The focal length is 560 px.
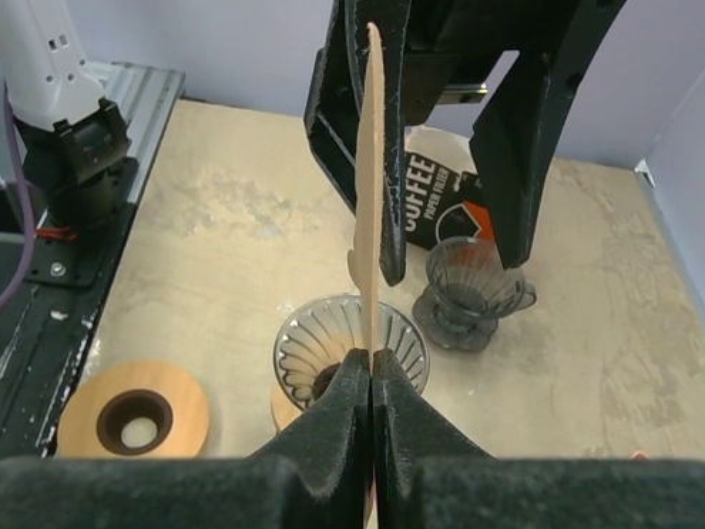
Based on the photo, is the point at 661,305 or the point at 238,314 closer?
the point at 238,314

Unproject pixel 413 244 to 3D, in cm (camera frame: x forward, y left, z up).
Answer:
(69.4, -7.6, 2.4)

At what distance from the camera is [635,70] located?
2.642ft

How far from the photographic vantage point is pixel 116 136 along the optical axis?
1.809ft

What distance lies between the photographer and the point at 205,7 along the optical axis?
0.762 m

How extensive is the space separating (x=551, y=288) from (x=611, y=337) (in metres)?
0.091

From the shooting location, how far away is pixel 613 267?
72.9 centimetres

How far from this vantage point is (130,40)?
0.801m

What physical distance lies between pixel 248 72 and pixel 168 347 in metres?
0.453

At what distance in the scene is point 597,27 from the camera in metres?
0.206

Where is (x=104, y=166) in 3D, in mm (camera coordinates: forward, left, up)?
(554, 239, 94)

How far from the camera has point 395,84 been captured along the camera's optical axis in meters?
0.200

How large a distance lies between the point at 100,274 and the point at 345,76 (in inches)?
17.92

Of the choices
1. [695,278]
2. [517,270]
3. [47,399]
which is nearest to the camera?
[47,399]

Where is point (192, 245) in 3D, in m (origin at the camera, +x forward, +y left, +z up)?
(0.638, 0.178, 0.020)

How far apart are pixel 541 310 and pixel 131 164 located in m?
0.526

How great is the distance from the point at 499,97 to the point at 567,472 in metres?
0.239

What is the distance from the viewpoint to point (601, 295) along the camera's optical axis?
2.267 feet

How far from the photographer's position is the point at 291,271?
636 millimetres

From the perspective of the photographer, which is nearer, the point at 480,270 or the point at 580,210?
the point at 480,270

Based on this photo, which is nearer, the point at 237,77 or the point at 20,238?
the point at 20,238

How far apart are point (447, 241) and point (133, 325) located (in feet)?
1.084

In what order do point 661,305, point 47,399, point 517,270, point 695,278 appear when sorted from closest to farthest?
1. point 47,399
2. point 517,270
3. point 661,305
4. point 695,278
